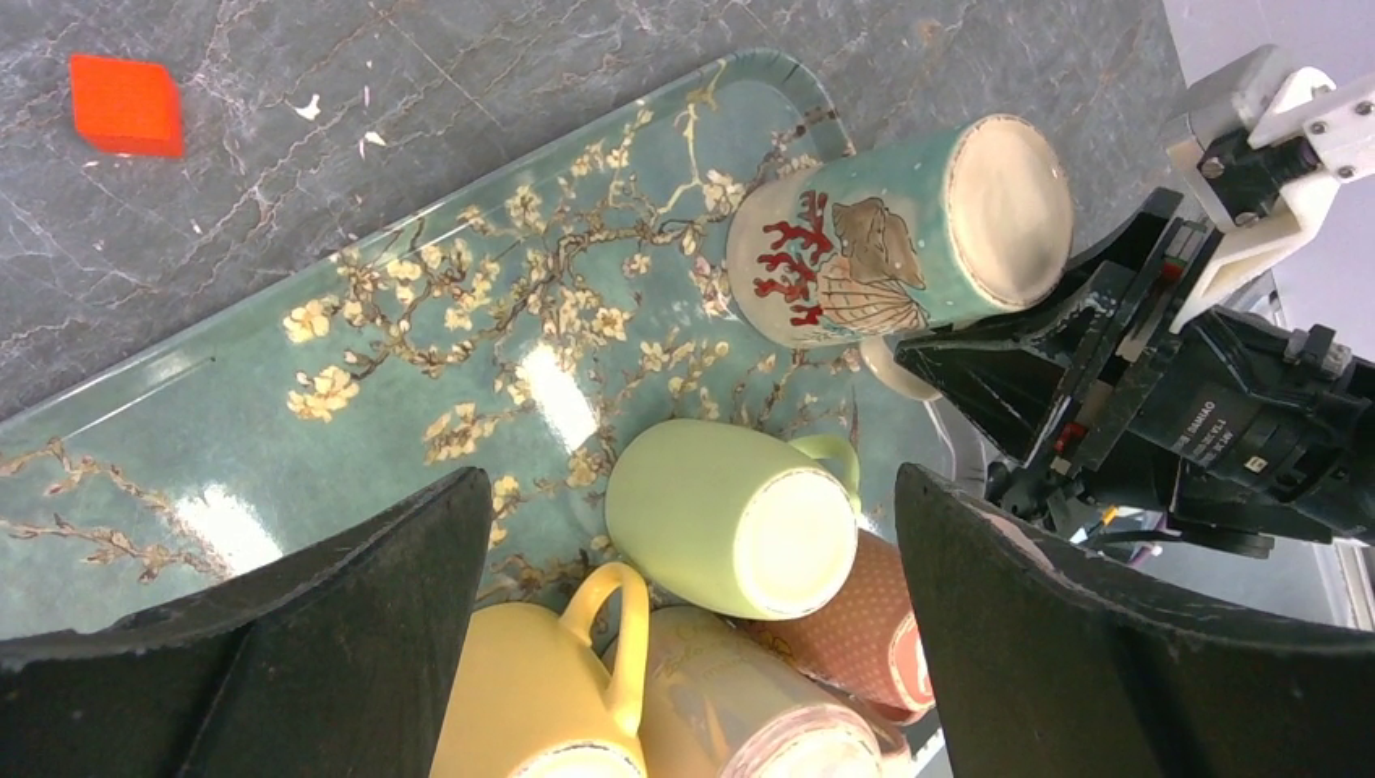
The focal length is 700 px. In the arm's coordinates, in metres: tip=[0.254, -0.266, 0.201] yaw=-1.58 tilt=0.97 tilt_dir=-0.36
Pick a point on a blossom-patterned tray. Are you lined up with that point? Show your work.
Blossom-patterned tray: at (518, 328)
Going straight down, the gripper lands at: (506, 436)
Gap right in the picture ~ 0.006 m
Gap up in the picture ~ 0.048 m
Picture right, in the arm's axes = (cos(yaw), sin(yaw)) = (cos(-1.58), sin(-1.58)) = (-0.009, -1.000)
Picture up, in the arm's axes = (-sin(yaw), cos(yaw)) = (1.000, -0.009)
Move = gap right * picture right + gap up * picture up = 0.006 * (-0.009, -1.000) + 0.048 * (1.000, -0.009) = (0.048, -0.006) m
Target = tip + move = (0.254, -0.266) + (0.048, -0.006) = (0.302, -0.272) m
Length of the move = sqrt(0.048**2 + (-0.006)**2) = 0.048 m
Lined up (within 0.02 m)? 0.048 >= 0.02, so no
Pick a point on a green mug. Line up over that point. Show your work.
Green mug: at (732, 517)
Going straight down, the gripper lands at: (506, 436)
Gap right in the picture ~ 0.061 m
Gap up in the picture ~ -0.027 m
Picture right, in the arm's axes = (cos(yaw), sin(yaw)) = (cos(-1.58), sin(-1.58)) = (-0.009, -1.000)
Picture up, in the arm's axes = (-sin(yaw), cos(yaw)) = (1.000, -0.009)
Move = gap right * picture right + gap up * picture up = 0.061 * (-0.009, -1.000) + (-0.027) * (1.000, -0.009) = (-0.028, -0.061) m
Target = tip + move = (0.254, -0.266) + (-0.028, -0.061) = (0.226, -0.327) m
Length of the move = sqrt((-0.028)**2 + (-0.061)**2) = 0.067 m
Already lined up (within 0.02 m)? 0.067 >= 0.02, so no
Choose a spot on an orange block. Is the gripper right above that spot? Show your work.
Orange block: at (127, 104)
Going straight down, the gripper lands at: (506, 436)
Gap right in the picture ~ -0.130 m
Gap up in the picture ~ 0.116 m
Picture right, in the arm's axes = (cos(yaw), sin(yaw)) = (cos(-1.58), sin(-1.58)) = (-0.009, -1.000)
Picture up, in the arm's axes = (-sin(yaw), cos(yaw)) = (1.000, -0.009)
Move = gap right * picture right + gap up * picture up = -0.130 * (-0.009, -1.000) + 0.116 * (1.000, -0.009) = (0.117, 0.129) m
Target = tip + move = (0.254, -0.266) + (0.117, 0.129) = (0.371, -0.137) m
Length of the move = sqrt(0.117**2 + 0.129**2) = 0.174 m
Lined up (within 0.02 m)? 0.174 >= 0.02, so no
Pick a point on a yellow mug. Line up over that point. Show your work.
Yellow mug: at (542, 720)
Going straight down, the gripper lands at: (506, 436)
Gap right in the picture ~ -0.006 m (as if seen from straight overhead; perspective puts the point's pixel right of the landing spot)
Gap up in the picture ~ -0.091 m
Picture right, in the arm's axes = (cos(yaw), sin(yaw)) = (cos(-1.58), sin(-1.58)) = (-0.009, -1.000)
Picture up, in the arm's axes = (-sin(yaw), cos(yaw)) = (1.000, -0.009)
Move = gap right * picture right + gap up * picture up = -0.006 * (-0.009, -1.000) + (-0.091) * (1.000, -0.009) = (-0.091, 0.007) m
Target = tip + move = (0.254, -0.266) + (-0.091, 0.007) = (0.163, -0.259) m
Length of the move = sqrt((-0.091)**2 + 0.007**2) = 0.091 m
Already lined up (within 0.02 m)? 0.091 >= 0.02, so no
